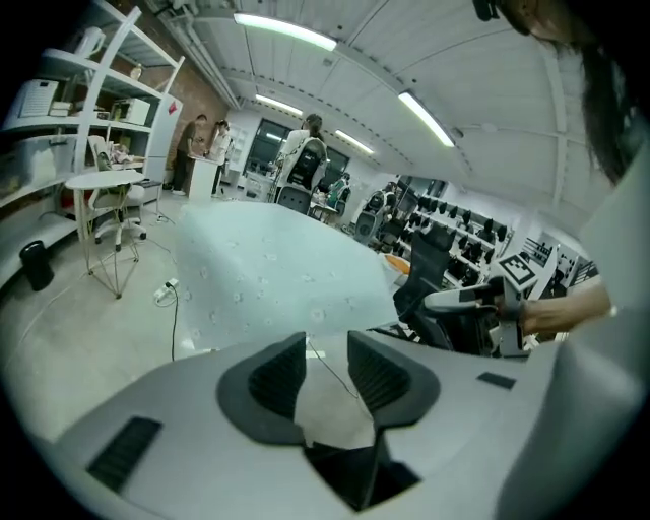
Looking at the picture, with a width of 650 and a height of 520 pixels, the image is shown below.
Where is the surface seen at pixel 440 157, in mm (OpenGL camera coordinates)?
(2693, 2338, -2665)

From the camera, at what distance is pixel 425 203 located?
2.961m

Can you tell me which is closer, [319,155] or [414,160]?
[319,155]

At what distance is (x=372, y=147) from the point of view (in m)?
3.933

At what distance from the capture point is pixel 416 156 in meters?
3.299

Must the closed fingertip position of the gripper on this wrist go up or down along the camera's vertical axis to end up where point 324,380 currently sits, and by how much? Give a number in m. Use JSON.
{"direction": "down", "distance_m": 0.631}

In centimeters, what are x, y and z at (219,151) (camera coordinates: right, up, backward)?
(-213.9, 218.9, -239.8)

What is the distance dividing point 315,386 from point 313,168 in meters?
1.659

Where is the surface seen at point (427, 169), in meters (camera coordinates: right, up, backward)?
(2.981, 2.595, -3.577)

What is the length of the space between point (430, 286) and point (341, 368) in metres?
0.723

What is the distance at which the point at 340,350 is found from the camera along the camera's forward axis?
0.957 metres

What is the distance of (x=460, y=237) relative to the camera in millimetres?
2249

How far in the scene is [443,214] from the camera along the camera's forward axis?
2.594 m

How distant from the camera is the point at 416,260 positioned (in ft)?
3.608

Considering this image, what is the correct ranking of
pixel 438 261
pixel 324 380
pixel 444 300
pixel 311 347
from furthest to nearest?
pixel 438 261 → pixel 311 347 → pixel 324 380 → pixel 444 300

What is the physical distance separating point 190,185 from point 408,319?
358.3 cm

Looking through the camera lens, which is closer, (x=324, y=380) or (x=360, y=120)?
(x=324, y=380)

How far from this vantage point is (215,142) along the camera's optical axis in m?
2.300

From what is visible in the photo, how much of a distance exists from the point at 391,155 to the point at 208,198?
498.2 centimetres

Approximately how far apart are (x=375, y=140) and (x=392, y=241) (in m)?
2.877

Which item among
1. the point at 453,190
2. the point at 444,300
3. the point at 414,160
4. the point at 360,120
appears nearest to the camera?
the point at 444,300

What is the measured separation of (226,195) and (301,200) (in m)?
2.931

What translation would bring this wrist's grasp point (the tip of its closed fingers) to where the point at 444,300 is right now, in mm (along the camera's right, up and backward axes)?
(169, -9, -78)

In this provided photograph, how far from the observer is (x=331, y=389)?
68.5 centimetres

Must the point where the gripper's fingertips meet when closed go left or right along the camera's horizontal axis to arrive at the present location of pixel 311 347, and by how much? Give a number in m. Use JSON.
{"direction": "left", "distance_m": 0.091}

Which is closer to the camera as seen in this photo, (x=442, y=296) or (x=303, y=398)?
(x=442, y=296)

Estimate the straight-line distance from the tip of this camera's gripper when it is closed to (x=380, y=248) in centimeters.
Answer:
435.7
